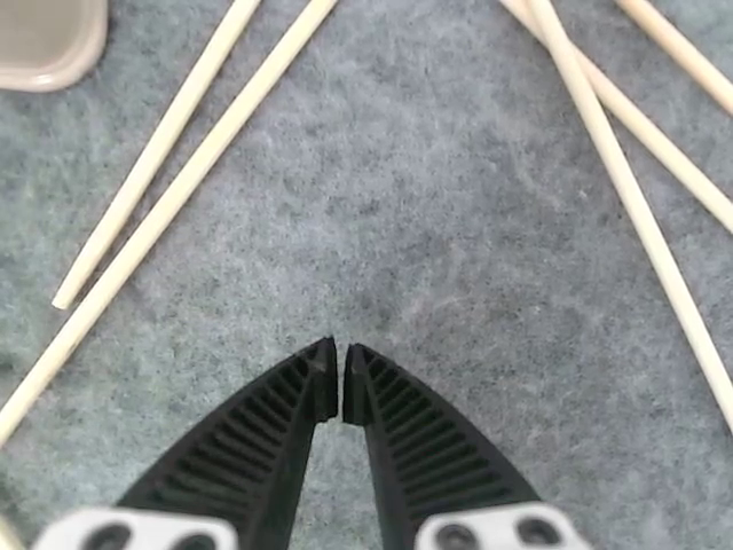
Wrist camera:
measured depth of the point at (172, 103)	14.8 cm
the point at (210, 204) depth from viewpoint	15.2 cm
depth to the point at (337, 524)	15.0 cm
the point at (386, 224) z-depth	15.4 cm
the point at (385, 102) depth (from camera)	15.3 cm
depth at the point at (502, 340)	15.4 cm
